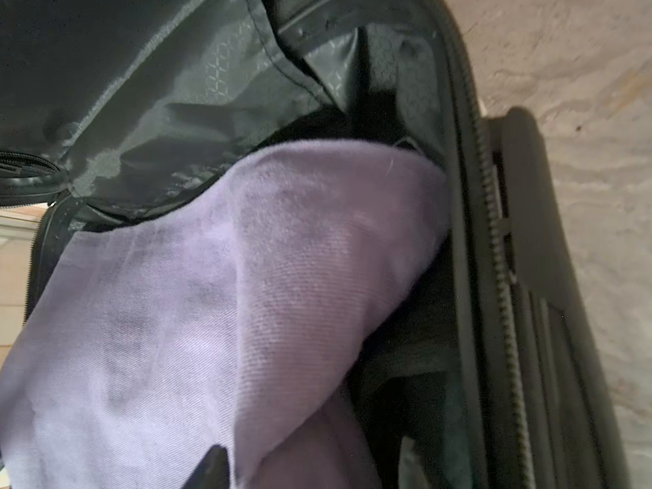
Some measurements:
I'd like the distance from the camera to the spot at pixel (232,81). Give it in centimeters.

15.3 cm

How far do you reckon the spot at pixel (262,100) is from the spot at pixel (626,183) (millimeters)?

154 mm

